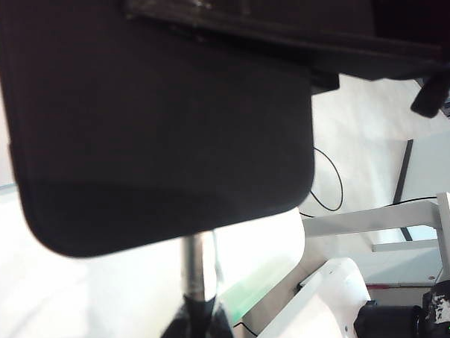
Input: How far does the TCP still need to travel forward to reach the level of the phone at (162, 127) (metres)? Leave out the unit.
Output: 0.013
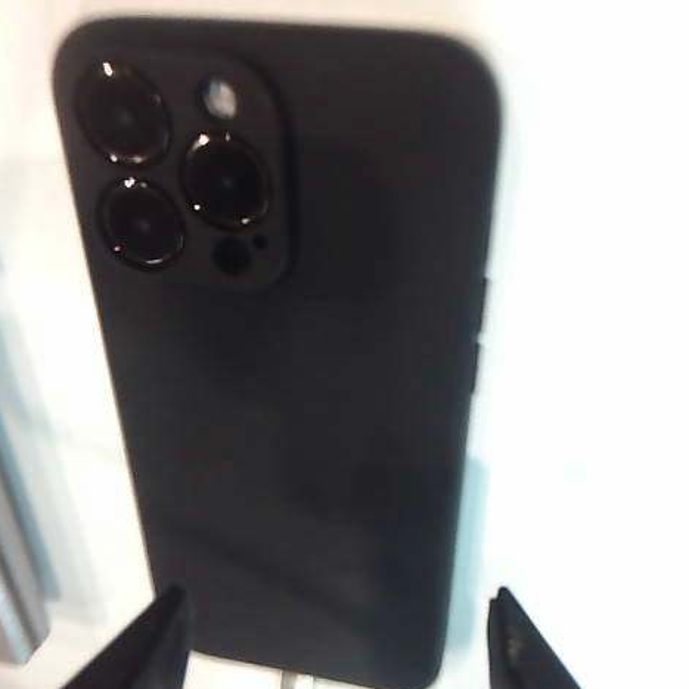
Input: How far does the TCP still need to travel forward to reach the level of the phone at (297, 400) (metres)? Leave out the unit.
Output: 0.048
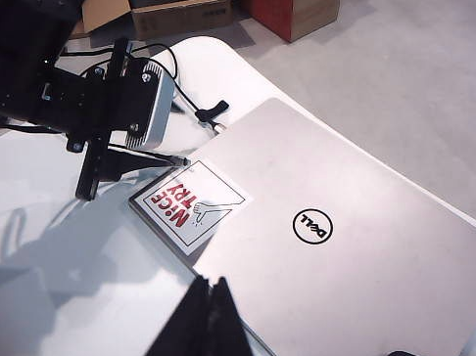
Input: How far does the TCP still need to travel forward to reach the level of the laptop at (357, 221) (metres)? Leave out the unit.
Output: 0.272
